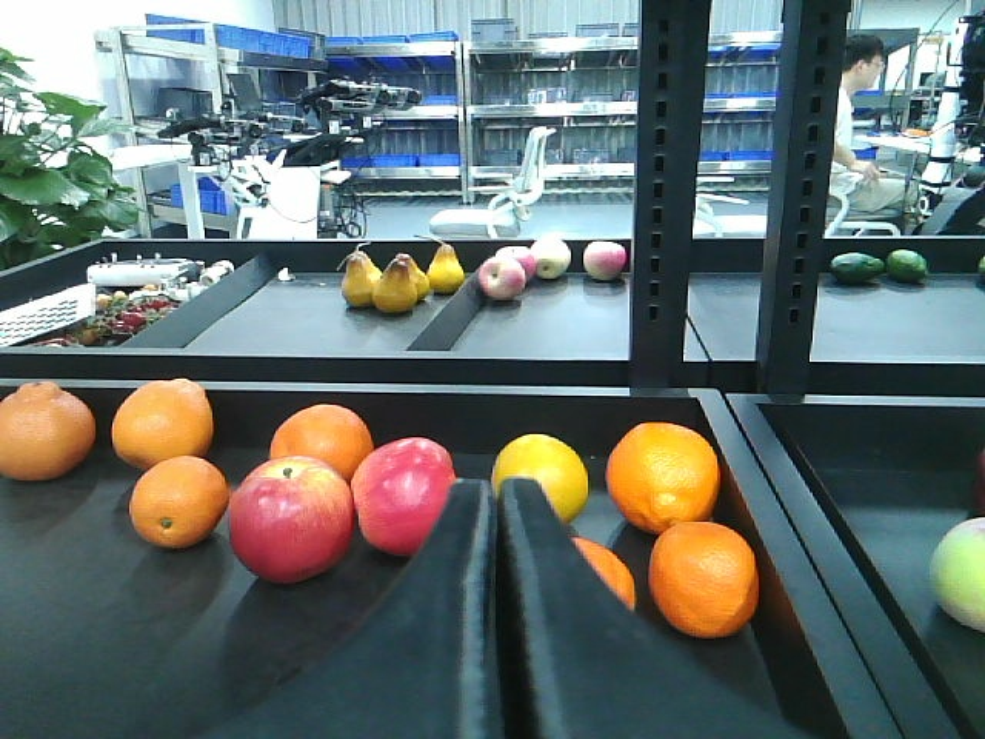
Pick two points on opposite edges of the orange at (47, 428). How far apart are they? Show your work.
True size ≈ 9.5 cm
Endpoints: (47, 382), (47, 479)
Size in pixels = 479 − 382 = 97 px
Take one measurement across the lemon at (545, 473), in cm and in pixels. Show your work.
True size ≈ 8.0 cm
Endpoints: (499, 454), (588, 492)
Size in pixels = √((588 − 499)² + (492 − 454)²) = 97 px
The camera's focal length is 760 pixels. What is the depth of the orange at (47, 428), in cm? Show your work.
Depth = focal length × true size / size in pixels = 760 × 9.5 / 97 = 74.4 cm
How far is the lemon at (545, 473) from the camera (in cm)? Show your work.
Depth = focal length × true size / size in pixels = 760 × 8.0 / 97 = 62.7 cm
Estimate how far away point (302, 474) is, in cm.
58.1
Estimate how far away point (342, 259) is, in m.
1.566
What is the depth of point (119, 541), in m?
0.654
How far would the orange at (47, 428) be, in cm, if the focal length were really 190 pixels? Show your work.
Depth = focal length × true size / size in pixels = 190 × 9.5 / 97 = 18.6 cm
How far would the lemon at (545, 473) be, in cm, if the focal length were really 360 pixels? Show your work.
Depth = focal length × true size / size in pixels = 360 × 8.0 / 97 = 29.7 cm
